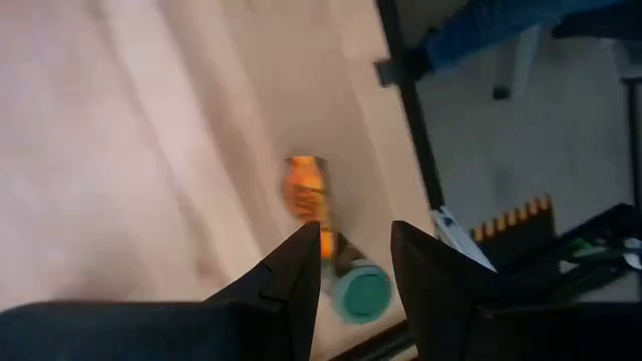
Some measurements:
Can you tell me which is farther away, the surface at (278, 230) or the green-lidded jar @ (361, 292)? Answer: the surface at (278, 230)
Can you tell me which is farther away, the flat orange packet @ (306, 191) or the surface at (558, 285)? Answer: the surface at (558, 285)
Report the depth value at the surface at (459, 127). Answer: 128.1 centimetres
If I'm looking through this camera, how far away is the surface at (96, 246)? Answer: 26.5 centimetres
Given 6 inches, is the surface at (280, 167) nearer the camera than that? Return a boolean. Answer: false
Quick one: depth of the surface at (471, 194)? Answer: 135.0 centimetres
